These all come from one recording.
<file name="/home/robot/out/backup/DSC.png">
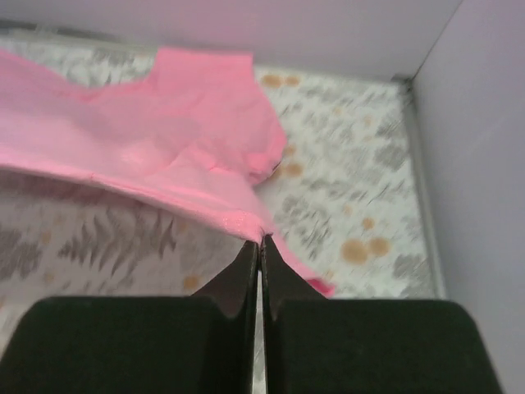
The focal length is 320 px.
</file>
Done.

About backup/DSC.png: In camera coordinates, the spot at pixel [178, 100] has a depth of 55.5cm.
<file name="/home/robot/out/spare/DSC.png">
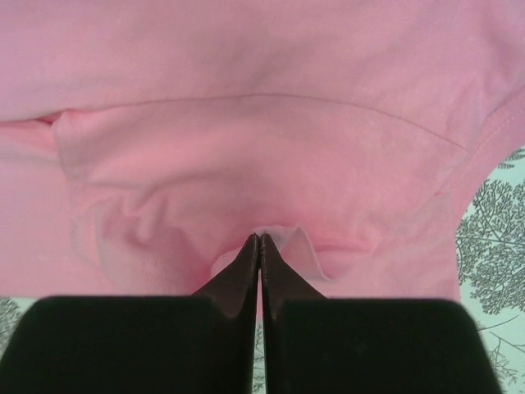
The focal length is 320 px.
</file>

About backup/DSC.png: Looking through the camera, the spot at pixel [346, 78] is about 66.0cm away.
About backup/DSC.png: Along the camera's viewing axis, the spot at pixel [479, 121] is 44.2cm out.
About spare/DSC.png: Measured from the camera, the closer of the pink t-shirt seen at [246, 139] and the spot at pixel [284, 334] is the spot at pixel [284, 334].
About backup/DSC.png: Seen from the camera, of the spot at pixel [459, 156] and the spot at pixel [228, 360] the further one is the spot at pixel [459, 156].
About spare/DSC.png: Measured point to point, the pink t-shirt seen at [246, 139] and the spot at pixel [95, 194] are 9.9cm apart.
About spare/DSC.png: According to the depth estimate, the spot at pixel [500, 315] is 22.6cm from the camera.
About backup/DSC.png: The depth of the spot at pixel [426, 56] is 59.9cm.
